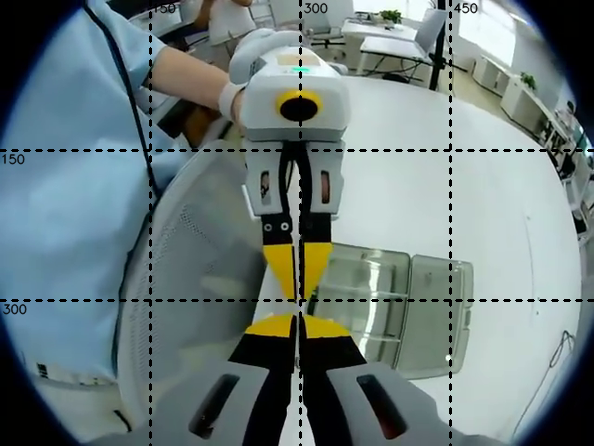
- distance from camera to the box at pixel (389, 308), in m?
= 0.23
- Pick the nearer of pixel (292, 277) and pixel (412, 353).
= pixel (292, 277)
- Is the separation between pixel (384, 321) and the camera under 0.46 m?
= Yes.
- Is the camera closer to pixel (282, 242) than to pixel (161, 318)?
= Yes.
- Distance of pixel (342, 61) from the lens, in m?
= 2.19
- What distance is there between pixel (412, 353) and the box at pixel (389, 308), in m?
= 0.07
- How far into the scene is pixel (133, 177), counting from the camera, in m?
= 0.15
